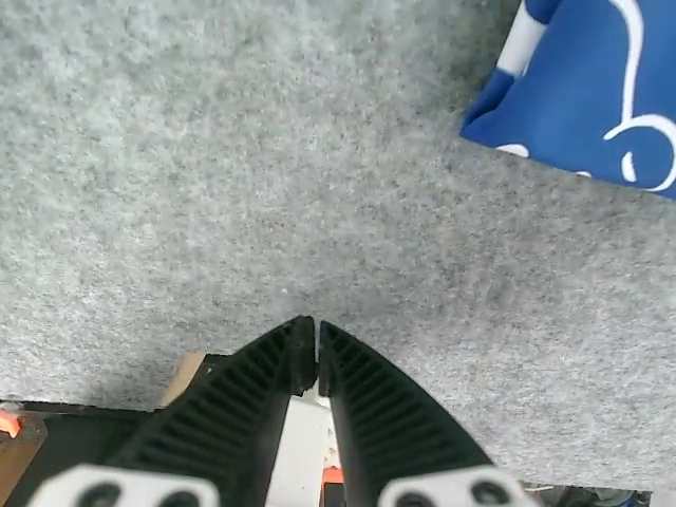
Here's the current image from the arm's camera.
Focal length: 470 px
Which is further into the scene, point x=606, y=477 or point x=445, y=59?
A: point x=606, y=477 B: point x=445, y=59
A

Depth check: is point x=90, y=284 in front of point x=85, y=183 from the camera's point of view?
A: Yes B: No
B

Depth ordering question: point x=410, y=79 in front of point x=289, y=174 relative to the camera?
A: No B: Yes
B

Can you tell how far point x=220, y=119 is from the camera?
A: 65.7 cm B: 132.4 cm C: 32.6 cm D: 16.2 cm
D

